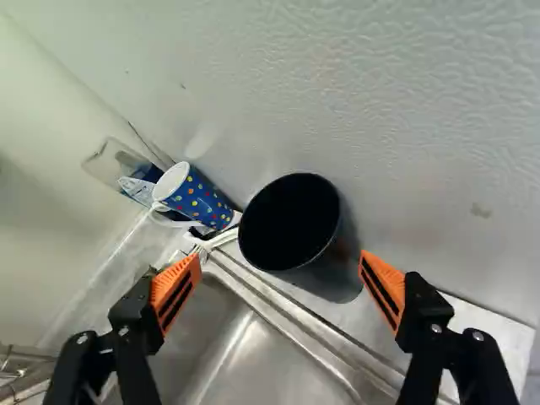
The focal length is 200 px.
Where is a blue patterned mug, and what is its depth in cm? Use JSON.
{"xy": [182, 190], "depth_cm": 34.5}
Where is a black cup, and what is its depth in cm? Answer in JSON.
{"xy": [297, 236], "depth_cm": 23.2}
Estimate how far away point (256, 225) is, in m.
0.189
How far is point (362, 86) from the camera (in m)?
0.086
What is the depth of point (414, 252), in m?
0.185
